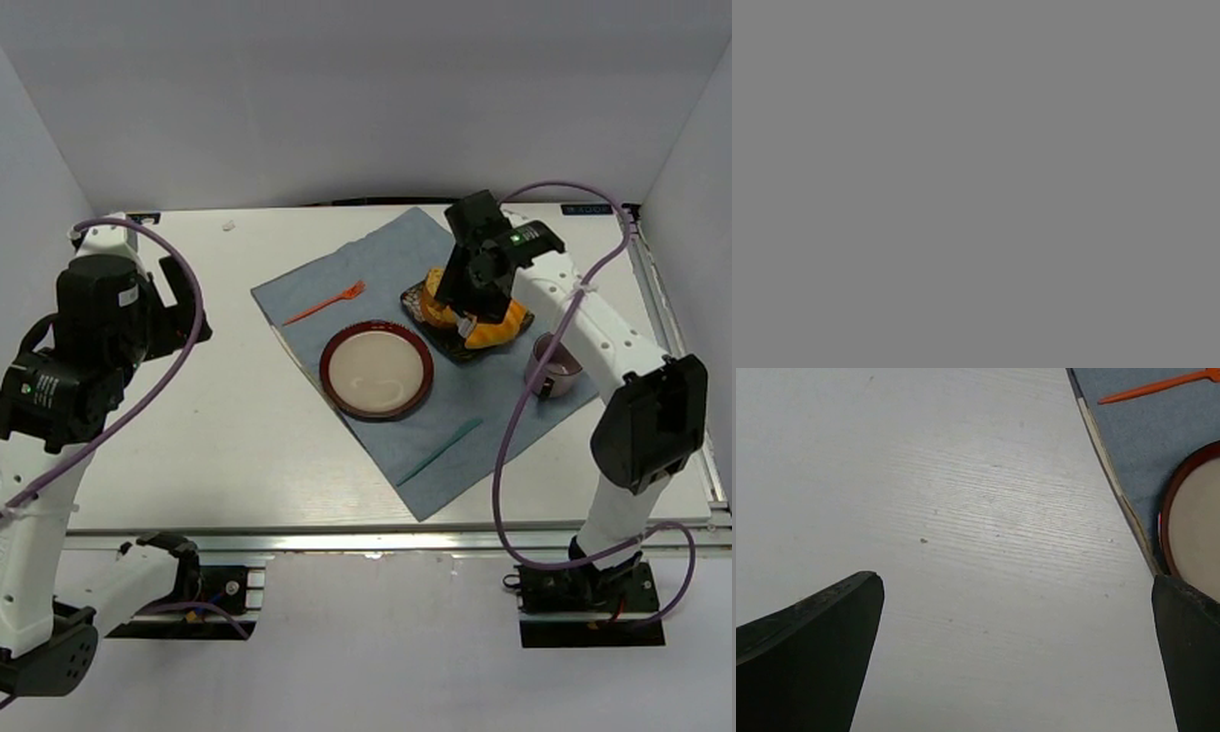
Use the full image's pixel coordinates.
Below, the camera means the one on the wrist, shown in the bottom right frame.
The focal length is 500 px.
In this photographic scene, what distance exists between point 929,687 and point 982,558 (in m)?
0.129

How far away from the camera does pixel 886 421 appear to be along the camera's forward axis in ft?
1.639

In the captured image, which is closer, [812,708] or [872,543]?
[812,708]

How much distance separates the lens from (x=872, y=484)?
1.616 ft

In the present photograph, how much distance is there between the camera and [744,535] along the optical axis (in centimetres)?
48.3

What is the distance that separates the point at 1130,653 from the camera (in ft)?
1.600

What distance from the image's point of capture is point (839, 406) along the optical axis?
49.9cm

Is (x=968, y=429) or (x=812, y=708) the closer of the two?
(x=812, y=708)

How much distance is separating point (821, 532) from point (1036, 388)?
0.846 ft

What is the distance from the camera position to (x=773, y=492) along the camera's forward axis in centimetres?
48.8

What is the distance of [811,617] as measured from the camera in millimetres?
111

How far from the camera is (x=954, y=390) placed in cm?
50.6

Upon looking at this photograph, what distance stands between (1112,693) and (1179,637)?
1.274 ft

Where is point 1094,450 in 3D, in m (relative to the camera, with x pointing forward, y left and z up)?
(0.506, -0.121, 0.105)

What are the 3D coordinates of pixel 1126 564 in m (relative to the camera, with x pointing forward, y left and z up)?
(0.496, -0.152, -0.015)

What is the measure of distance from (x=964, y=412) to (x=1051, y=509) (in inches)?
5.16
